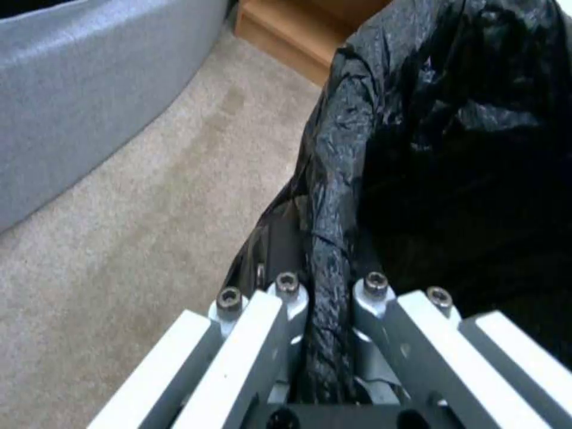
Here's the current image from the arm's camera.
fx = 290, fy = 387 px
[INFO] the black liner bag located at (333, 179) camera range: 11.2 centimeters
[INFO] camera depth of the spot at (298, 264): 10.4 centimeters
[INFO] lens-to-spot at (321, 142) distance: 12.0 centimeters
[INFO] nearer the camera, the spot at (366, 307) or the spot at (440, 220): The spot at (366, 307)
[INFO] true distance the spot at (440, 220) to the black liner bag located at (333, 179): 13.7 centimeters
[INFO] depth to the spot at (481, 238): 20.8 centimeters
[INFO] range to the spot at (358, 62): 13.7 centimeters
